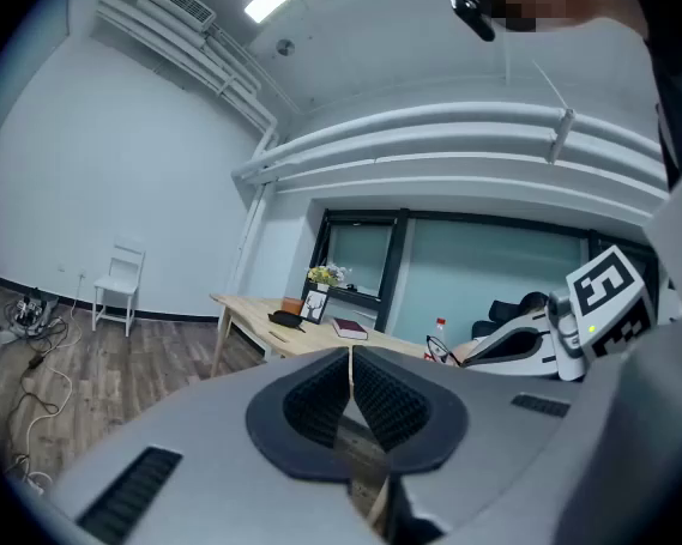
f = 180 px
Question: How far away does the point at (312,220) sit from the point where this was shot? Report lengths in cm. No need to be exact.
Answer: 193

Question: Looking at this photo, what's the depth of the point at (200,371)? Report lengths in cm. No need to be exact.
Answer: 121

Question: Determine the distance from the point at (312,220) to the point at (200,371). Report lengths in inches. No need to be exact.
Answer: 71

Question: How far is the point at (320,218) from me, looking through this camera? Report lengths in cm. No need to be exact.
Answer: 202

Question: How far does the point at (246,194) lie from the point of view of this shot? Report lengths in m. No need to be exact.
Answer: 2.24

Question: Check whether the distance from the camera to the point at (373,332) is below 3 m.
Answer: Yes.

